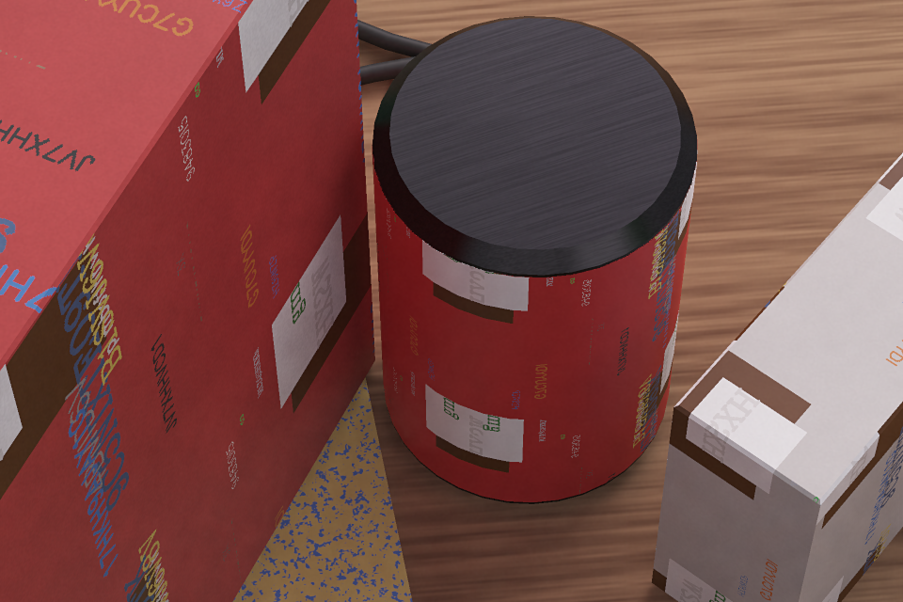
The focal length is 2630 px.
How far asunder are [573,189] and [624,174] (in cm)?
1.2

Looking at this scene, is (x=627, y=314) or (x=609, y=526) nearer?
(x=627, y=314)

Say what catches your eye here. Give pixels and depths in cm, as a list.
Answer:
- can (530, 254): 57.6 cm

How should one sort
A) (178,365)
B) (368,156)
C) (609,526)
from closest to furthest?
(178,365), (609,526), (368,156)

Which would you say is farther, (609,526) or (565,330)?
(609,526)

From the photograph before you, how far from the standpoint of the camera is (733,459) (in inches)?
22.91

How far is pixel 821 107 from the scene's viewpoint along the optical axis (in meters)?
0.737

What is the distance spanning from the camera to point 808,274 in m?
0.603

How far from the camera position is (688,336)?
69.4cm

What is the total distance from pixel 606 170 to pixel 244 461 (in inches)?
4.34

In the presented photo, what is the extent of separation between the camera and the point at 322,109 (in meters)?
0.574

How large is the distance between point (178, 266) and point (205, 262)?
1.5cm

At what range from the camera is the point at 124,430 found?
534 mm

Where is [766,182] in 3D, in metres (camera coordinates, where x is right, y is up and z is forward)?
(0.087, 0.033, 0.723)

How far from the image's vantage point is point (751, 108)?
2.417 ft

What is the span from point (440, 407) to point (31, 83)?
0.562 ft

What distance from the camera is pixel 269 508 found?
2.129ft

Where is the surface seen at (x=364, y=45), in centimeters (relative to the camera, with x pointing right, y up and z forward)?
(-2.5, 7.3, 75.0)
